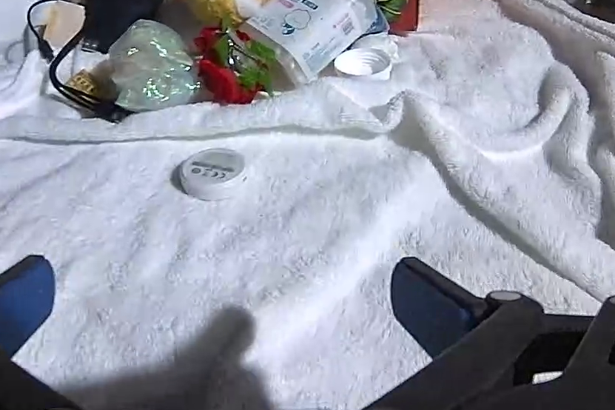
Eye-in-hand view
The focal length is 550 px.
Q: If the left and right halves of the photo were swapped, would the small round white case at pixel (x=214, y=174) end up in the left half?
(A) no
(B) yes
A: (A) no
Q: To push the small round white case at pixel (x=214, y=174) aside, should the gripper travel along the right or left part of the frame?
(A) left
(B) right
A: (A) left
